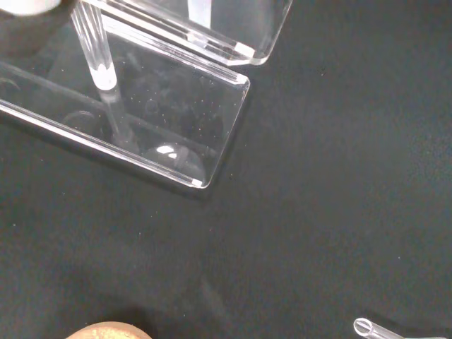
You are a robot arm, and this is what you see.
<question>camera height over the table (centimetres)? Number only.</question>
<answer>30.8</answer>
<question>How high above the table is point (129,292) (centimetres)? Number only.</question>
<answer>0.0</answer>
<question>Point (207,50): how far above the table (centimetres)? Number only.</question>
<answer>17.1</answer>
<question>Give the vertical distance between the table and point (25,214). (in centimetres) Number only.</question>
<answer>0.0</answer>
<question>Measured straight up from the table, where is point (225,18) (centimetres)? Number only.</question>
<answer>17.6</answer>
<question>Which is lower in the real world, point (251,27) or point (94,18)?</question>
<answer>point (94,18)</answer>
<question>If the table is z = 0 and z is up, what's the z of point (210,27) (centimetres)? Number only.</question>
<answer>17.6</answer>
